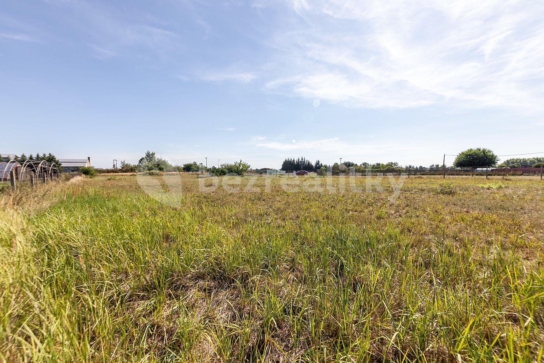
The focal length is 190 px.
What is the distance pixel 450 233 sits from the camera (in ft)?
11.3

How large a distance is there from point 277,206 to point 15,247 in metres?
4.87

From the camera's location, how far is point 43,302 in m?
1.39

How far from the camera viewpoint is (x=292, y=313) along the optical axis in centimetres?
177

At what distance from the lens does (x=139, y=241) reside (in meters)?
2.80

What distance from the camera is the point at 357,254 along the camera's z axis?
2.54 metres

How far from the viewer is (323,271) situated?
2316mm

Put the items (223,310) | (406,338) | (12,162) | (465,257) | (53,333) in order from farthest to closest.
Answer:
1. (12,162)
2. (465,257)
3. (223,310)
4. (406,338)
5. (53,333)

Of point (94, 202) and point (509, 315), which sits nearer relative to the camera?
point (509, 315)

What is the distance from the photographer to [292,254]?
265 cm

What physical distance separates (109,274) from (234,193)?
6962mm

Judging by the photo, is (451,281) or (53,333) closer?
(53,333)

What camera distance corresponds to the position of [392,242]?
2.92 metres

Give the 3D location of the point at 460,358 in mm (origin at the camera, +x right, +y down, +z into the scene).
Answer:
(1138, 1071, 1129)

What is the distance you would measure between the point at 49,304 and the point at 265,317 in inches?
68.9

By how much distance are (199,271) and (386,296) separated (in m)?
2.04

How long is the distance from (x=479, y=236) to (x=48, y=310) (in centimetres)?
560

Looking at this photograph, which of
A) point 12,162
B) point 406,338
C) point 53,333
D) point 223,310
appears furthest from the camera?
point 12,162

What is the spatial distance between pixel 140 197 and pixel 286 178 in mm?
14818

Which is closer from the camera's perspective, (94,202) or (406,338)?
(406,338)

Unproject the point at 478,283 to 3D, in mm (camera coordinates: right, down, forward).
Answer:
(2069, 1017, 1869)

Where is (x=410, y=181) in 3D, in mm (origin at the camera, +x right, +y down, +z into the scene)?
(10930, 36, 14711)

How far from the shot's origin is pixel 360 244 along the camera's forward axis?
109 inches
